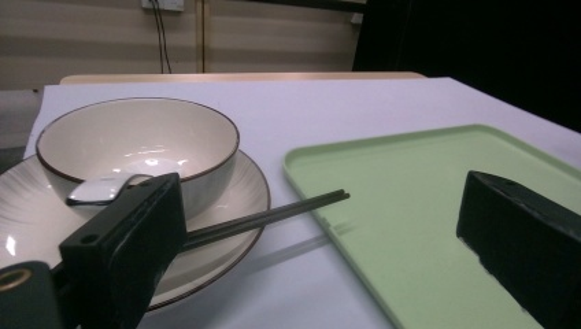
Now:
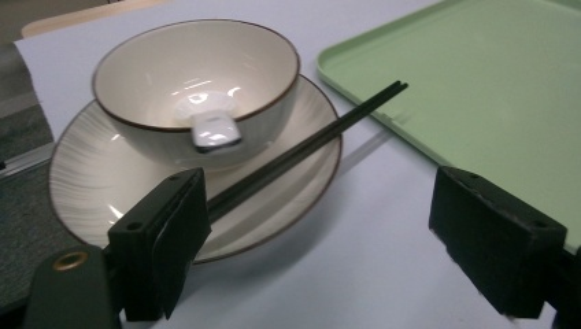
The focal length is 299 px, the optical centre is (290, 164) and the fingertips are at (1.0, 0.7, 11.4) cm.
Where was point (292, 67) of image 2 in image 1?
[232, 144]
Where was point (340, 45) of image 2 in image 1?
[311, 148]
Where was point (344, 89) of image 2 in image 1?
[299, 188]
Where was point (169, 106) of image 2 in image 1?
[119, 165]
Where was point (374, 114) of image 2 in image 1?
[317, 217]
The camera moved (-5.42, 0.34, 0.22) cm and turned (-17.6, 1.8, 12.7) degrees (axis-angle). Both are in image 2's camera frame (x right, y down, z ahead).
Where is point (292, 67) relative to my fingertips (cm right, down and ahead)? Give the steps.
In image 1: (232, 144)
Lens distortion: small
With the camera's turn undone = (232, 144) rotated by (17.6, -1.8, -12.7) degrees = (204, 63)
Parallax in x = 204 - 292 = -88 px
Pixels from centre = 204 - 290 = -86 px
Depth = (focal length * move right - pixels from centre * move ahead) / parallax = (299 * (-5.42) - (-86) * 0.22) / (-88) = (-1620.58 - (-18.92)) / (-88) = -1601.66 / (-88) = 18.2 cm
Right of the camera = (x - centre x) * depth / focal length = (292 - 290) * 18.2 / 299 = 0.1 cm
Down from the camera = (y - centre y) * depth / focal length = (67 - 164) * 18.2 / 299 = -5.9 cm
Offset = (right, down, depth) - fingertips = (0.1, -5.9, 18.2) - (1.0, 0.7, 11.4) = (-0.9, -6.6, 6.8) cm
Between the fingers? no
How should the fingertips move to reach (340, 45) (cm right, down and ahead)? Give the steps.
In image 1: (311, 148)
Lens distortion: small
With the camera's turn undone = (311, 148) rotated by (17.6, -1.8, -12.7) degrees = (288, 49)
Parallax in x = 288 - 340 = -52 px
Pixels from centre = 288 - 290 = -2 px
Depth = (focal length * move right - pixels from centre * move ahead) / parallax = (299 * (-5.42) - (-2) * 0.22) / (-52) = (-1620.58 - (-0.44)) / (-52) = -1620.14 / (-52) = 31.2 cm
Right of the camera = (x - centre x) * depth / focal length = (340 - 290) * 31.2 / 299 = 5.2 cm
Down from the camera = (y - centre y) * depth / focal length = (45 - 164) * 31.2 / 299 = -12.4 cm
Offset = (right, down, depth) - fingertips = (5.2, -12.4, 31.2) - (1.0, 0.7, 11.4) = (4.2, -13.1, 19.8) cm
Between the fingers? no
